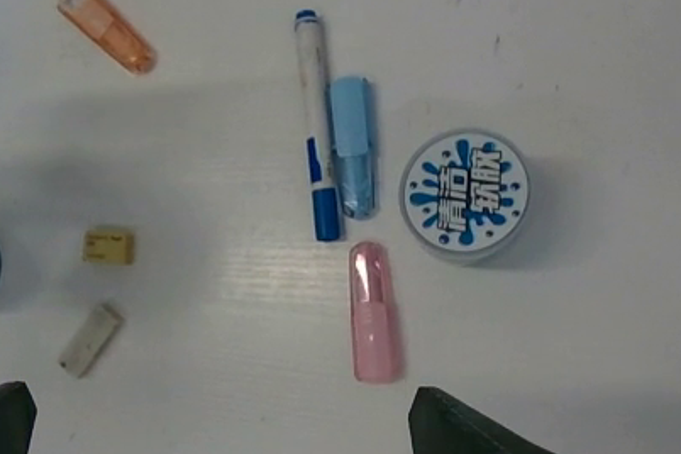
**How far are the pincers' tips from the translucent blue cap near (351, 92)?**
30.3 centimetres

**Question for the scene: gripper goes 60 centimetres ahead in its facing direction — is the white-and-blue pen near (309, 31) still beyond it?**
no

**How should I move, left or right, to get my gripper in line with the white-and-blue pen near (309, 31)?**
right

